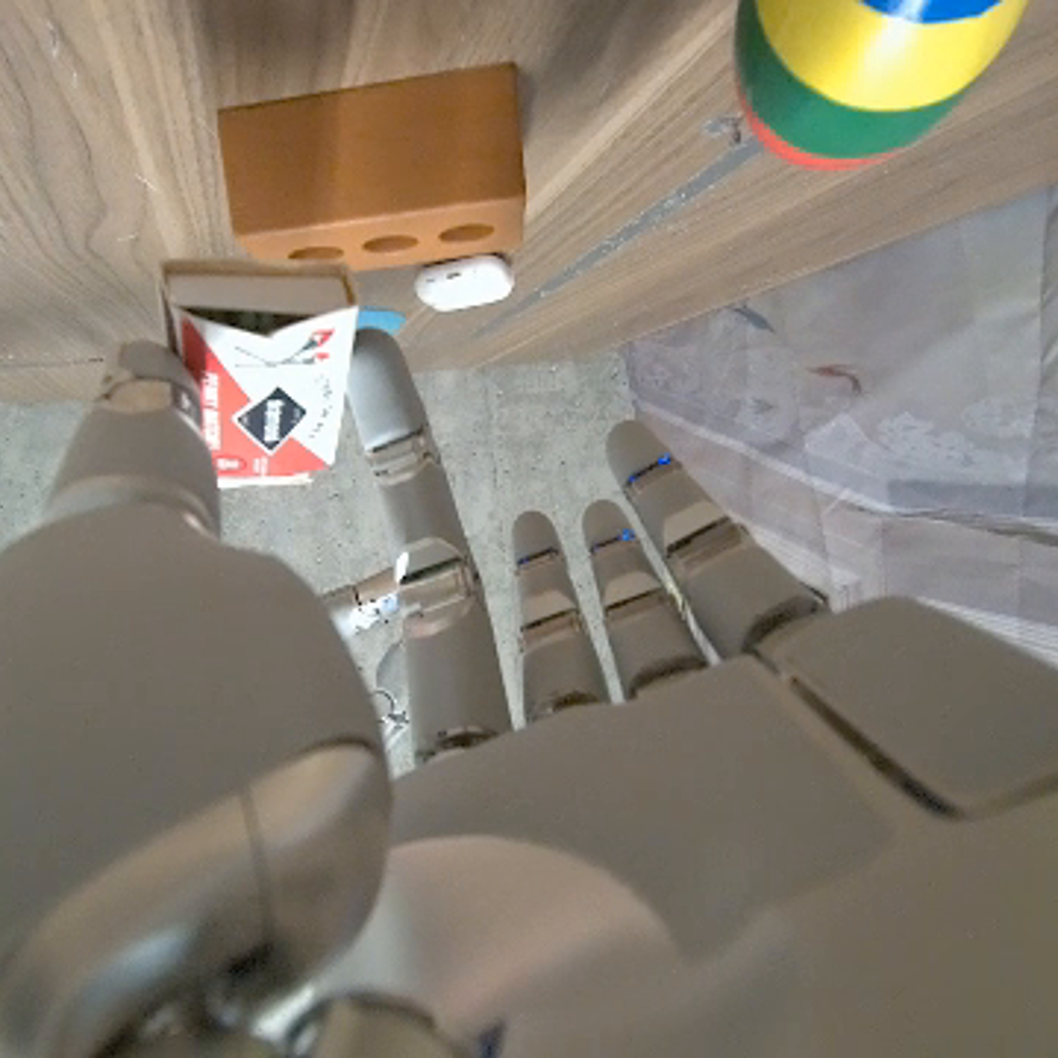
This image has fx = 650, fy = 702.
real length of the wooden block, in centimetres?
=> about 9.7 centimetres
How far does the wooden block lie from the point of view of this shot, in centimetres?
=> about 21.8 centimetres
